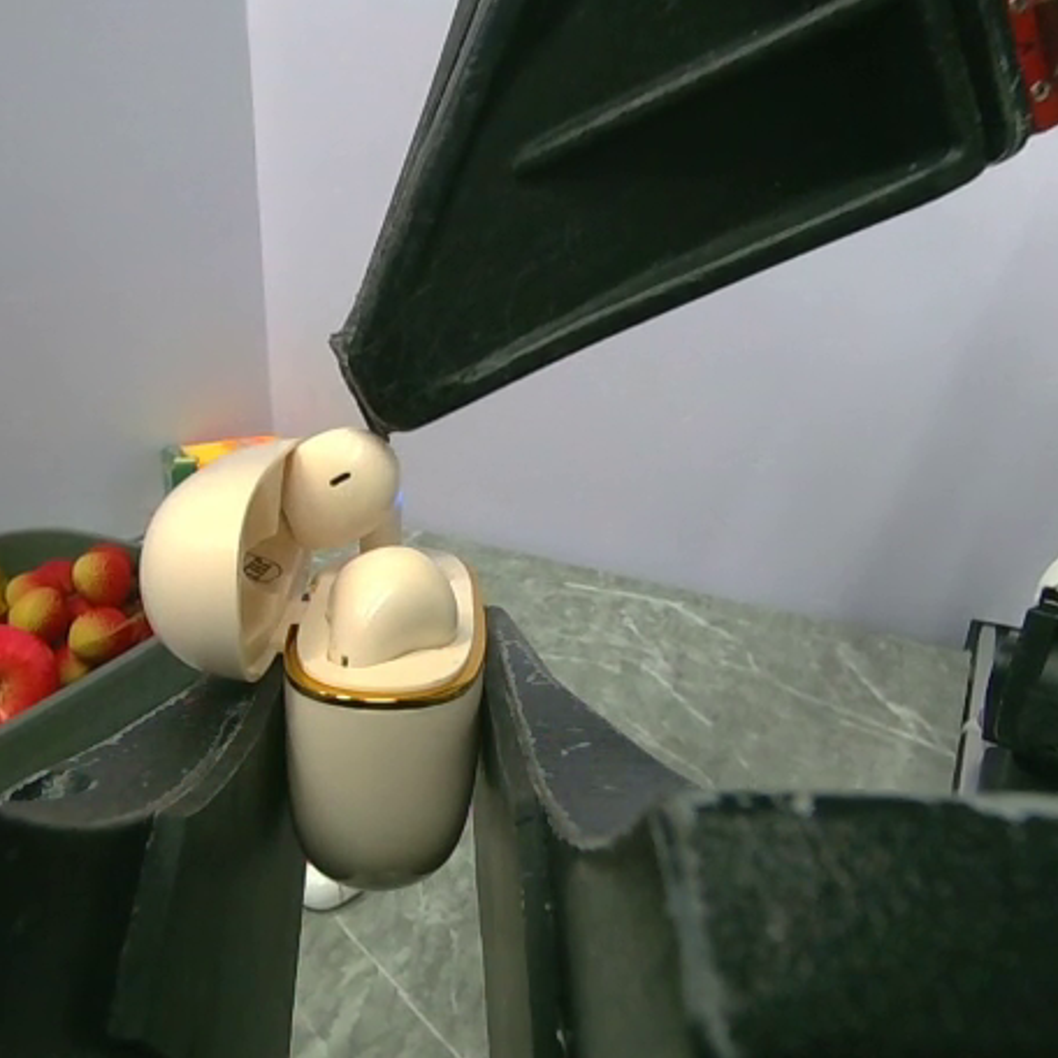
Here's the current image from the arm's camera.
Find the distance between the cream charging case seen at x=381, y=736 and the small round white earbud seen at x=390, y=604.

1.4 centimeters

Estimate how far from the lens the cream charging case is.

9.4 centimeters

will need to grip the small round white earbud seen at x=390, y=604, how wide is it

1.4 centimeters

Depth estimate for the small round white earbud seen at x=390, y=604, please.

10.0 centimeters

